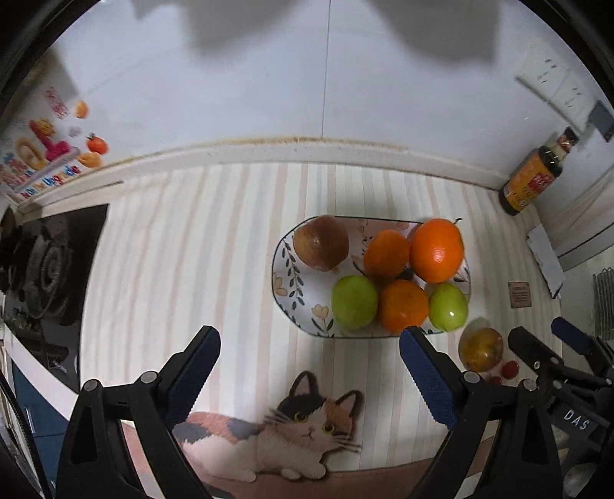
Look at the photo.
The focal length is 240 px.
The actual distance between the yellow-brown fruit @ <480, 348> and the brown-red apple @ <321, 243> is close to 246mm.
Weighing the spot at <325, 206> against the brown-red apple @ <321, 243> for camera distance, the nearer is the brown-red apple @ <321, 243>.
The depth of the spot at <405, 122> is 289mm.
